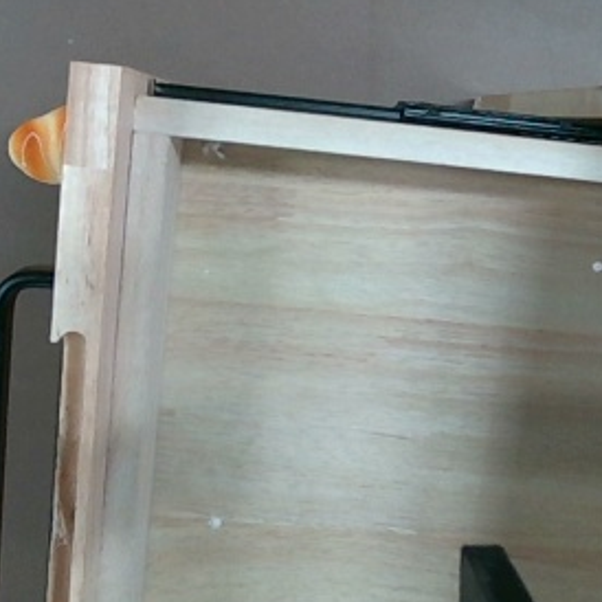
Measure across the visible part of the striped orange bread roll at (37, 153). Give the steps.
Physical size ≈ 4.0 cm
Opposite edges: (37, 117), (37, 179)
Apparent size = 179 - 117 = 62 px
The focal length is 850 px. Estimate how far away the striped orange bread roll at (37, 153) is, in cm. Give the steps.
Distance = focal length × physical size / apparent size = 850 × 4.0 / 62 = 54.8 cm
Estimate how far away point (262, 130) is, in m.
0.308
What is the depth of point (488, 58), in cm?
57.9
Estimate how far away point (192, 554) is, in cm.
40.4
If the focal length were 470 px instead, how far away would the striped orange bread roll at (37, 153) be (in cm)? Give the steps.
Distance = focal length × physical size / apparent size = 470 × 4.0 / 62 = 30.3 cm
